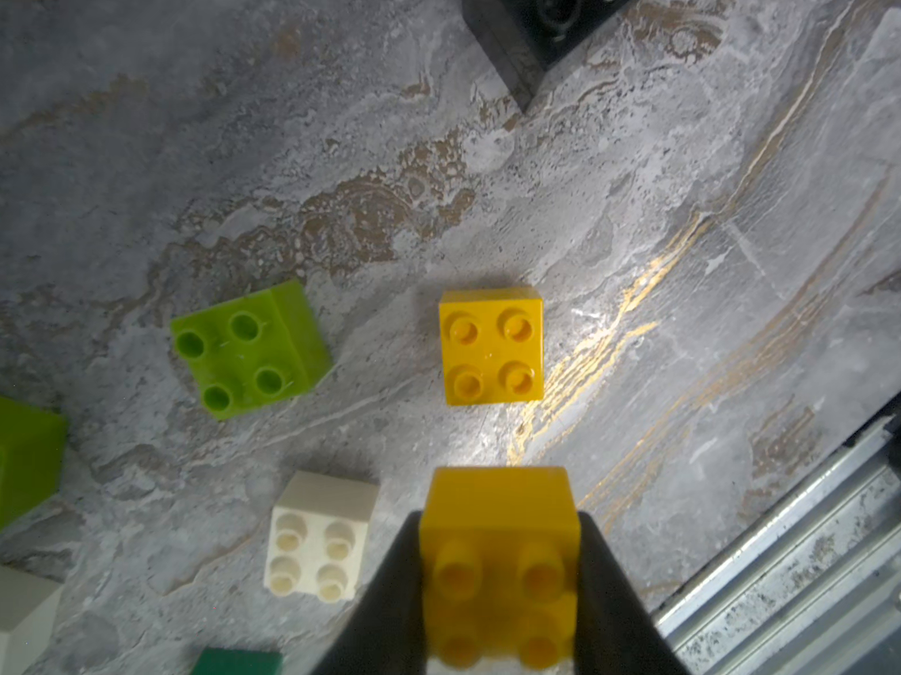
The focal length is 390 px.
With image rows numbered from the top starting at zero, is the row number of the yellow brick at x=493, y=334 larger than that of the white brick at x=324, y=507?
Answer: no
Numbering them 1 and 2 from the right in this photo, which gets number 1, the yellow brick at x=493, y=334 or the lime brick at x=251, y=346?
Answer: the yellow brick
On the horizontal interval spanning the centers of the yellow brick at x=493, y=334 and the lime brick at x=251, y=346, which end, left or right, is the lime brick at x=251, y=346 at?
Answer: left
